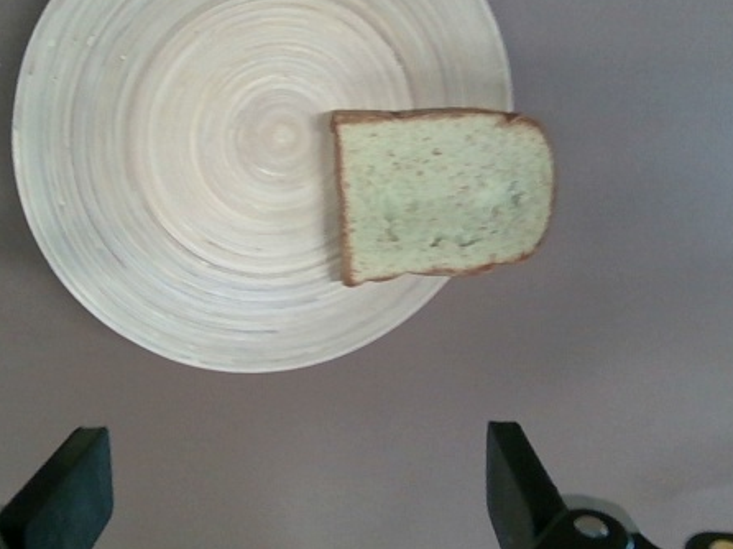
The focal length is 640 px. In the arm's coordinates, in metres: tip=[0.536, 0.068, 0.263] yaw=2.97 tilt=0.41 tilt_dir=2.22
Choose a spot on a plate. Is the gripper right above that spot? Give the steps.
Plate: at (255, 7)
Where the gripper would land: (198, 161)
Gap right in the picture ≈ 0.041 m
Gap up in the picture ≈ 0.089 m
Picture right, in the arm's axes = (cos(yaw), sin(yaw)) = (cos(2.97), sin(2.97)) = (-0.985, 0.171)
Picture up, in the arm's axes = (-sin(yaw), cos(yaw)) = (-0.171, -0.985)
Move = gap right × picture right + gap up × picture up = 0.041 × (-0.985, 0.171) + 0.089 × (-0.171, -0.985) = (-0.056, -0.081) m
Goal = tip + move = (0.536, 0.068) + (-0.056, -0.081) = (0.480, -0.013) m
Distance to move = √((-0.056)² + (-0.081)²) = 0.098 m
Lined up (within 0.02 m)? 0.098 ≥ 0.02, so no
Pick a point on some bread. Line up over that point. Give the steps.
Bread: at (444, 189)
Where the gripper would land: (198, 161)
Gap right in the picture ≈ 0.149 m
Gap up in the picture ≈ -0.026 m
Picture right, in the arm's axes = (cos(yaw), sin(yaw)) = (cos(2.97), sin(2.97)) = (-0.985, 0.171)
Picture up, in the arm's axes = (-sin(yaw), cos(yaw)) = (-0.171, -0.985)
Move = gap right × picture right + gap up × picture up = 0.149 × (-0.985, 0.171) + (-0.026) × (-0.171, -0.985) = (-0.142, 0.051) m
Goal = tip + move = (0.536, 0.068) + (-0.142, 0.051) = (0.394, 0.119) m
Distance to move = √((-0.142)² + 0.051²) = 0.151 m
Already lined up (within 0.02 m)? 0.151 ≥ 0.02, so no
